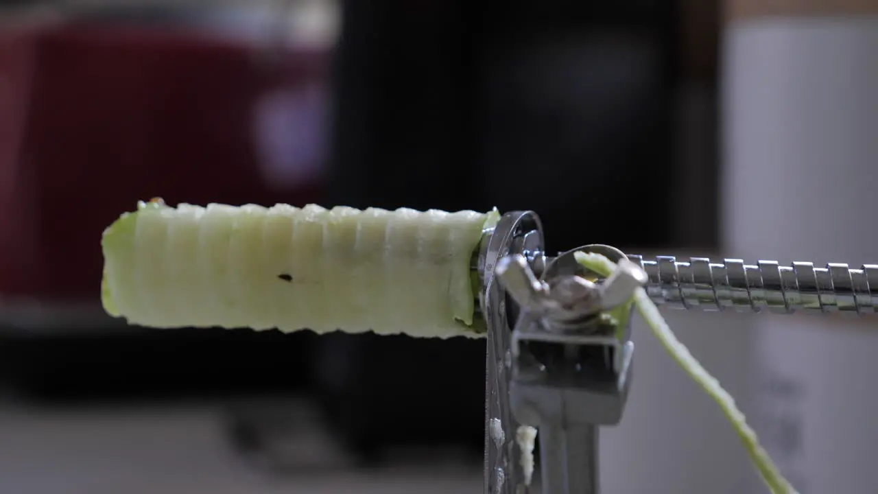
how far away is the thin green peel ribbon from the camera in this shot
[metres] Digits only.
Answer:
0.246
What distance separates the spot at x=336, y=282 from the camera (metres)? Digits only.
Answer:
0.268
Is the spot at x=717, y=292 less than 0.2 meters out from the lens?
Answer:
No.
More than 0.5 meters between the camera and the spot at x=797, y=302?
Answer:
No.
